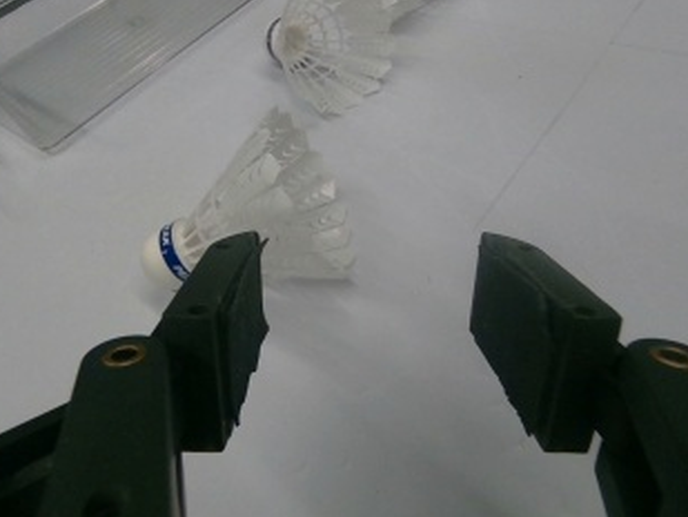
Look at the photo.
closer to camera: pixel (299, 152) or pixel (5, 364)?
pixel (299, 152)
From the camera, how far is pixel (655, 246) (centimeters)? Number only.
16.8
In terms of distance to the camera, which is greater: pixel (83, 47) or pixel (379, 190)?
pixel (83, 47)
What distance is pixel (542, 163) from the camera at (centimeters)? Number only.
20.1
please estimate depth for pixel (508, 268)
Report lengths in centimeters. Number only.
8.9
